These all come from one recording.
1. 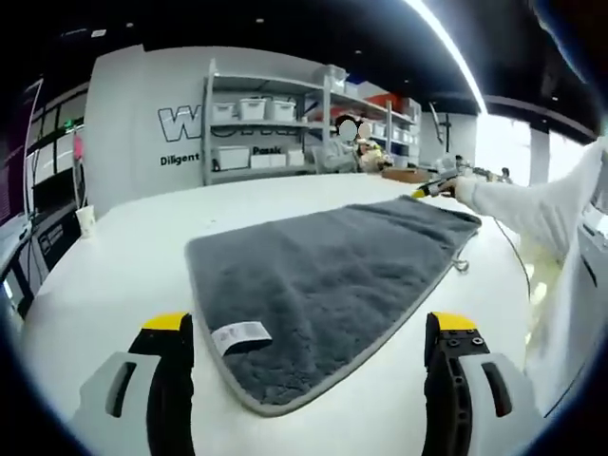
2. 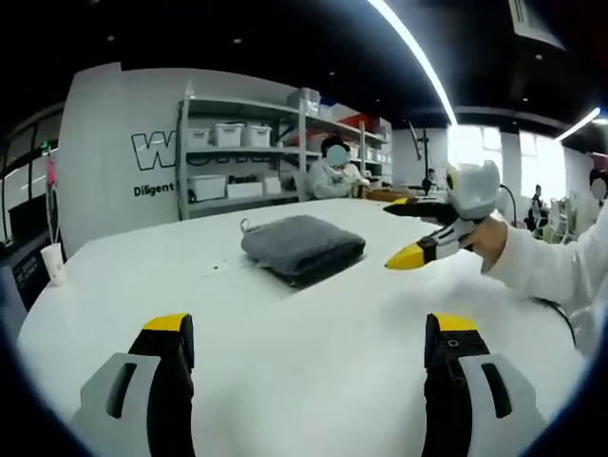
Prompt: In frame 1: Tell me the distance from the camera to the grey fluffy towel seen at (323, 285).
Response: 236 mm

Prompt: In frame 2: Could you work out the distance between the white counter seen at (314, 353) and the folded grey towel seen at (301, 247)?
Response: 161 mm

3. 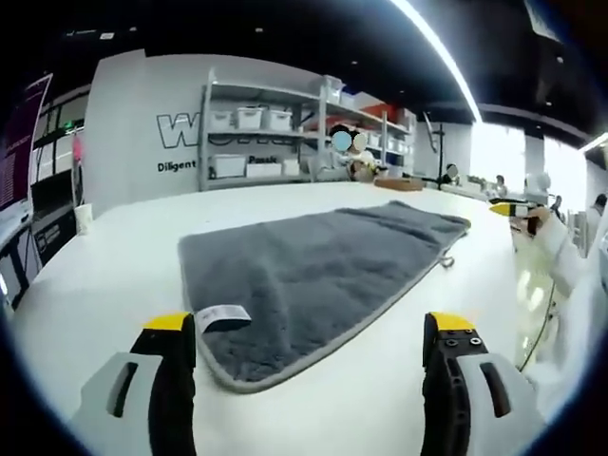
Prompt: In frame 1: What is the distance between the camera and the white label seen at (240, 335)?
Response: 149 mm

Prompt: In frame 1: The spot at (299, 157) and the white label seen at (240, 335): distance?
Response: 2756 mm

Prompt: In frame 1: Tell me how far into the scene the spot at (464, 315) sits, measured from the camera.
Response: 168 mm

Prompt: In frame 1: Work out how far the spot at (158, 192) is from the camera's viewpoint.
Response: 2036 mm

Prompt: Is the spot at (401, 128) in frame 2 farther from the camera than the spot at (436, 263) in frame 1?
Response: yes

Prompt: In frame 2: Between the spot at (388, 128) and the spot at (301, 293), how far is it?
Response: 5698 mm

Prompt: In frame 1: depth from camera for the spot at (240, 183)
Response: 950 mm

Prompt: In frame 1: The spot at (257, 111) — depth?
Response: 1879 mm

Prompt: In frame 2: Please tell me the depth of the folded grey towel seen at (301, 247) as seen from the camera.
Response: 296 mm

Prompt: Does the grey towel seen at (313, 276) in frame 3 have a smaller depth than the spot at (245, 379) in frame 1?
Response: no

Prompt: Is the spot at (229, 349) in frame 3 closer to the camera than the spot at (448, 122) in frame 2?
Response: yes

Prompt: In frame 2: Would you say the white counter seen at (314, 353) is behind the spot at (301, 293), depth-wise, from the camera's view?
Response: no

